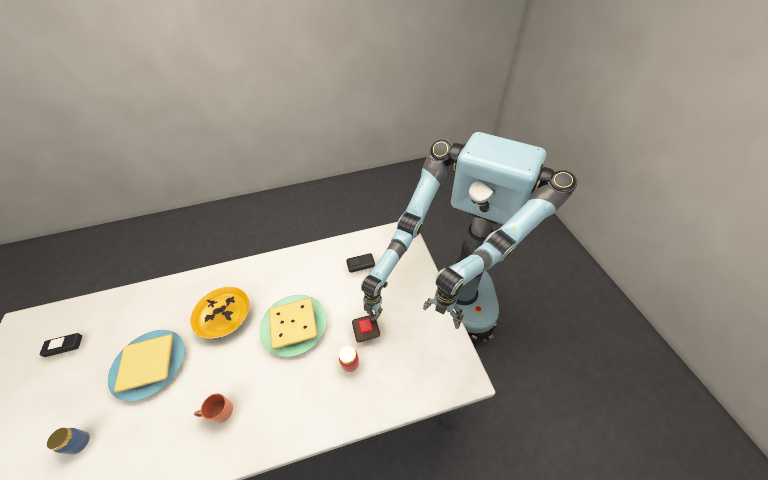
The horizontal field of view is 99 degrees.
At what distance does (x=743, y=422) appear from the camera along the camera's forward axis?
180.3 centimetres

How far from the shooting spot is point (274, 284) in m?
1.650

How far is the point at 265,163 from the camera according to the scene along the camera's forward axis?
302.0cm

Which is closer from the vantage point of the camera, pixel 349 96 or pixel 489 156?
pixel 489 156

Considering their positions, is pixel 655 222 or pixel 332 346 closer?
pixel 332 346

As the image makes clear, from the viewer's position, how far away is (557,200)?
1.205 m

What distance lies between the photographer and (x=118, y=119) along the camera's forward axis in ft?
7.947

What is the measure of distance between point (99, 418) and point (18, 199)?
8.217ft

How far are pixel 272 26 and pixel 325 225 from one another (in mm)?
1506

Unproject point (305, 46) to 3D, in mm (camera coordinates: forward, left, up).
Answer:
(2406, 574, 1414)

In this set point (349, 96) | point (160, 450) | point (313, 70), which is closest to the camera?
point (160, 450)

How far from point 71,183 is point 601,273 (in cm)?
424.4

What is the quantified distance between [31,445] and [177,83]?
220.4 cm

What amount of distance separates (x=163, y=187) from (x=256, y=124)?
1041 mm

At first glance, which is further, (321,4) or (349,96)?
(349,96)

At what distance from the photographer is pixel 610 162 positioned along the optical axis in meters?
2.231

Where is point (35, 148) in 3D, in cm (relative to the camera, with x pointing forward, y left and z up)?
(241.3, 255.5, 67.1)

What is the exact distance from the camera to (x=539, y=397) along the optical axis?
6.409 feet

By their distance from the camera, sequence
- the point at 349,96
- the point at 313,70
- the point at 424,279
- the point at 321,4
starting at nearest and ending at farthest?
the point at 424,279, the point at 321,4, the point at 313,70, the point at 349,96

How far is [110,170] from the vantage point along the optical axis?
2680 millimetres

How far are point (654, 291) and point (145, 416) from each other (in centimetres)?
284.1

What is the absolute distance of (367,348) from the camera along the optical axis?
1423mm

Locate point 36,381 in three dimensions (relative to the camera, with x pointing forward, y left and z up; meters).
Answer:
(1.383, 1.460, -0.595)
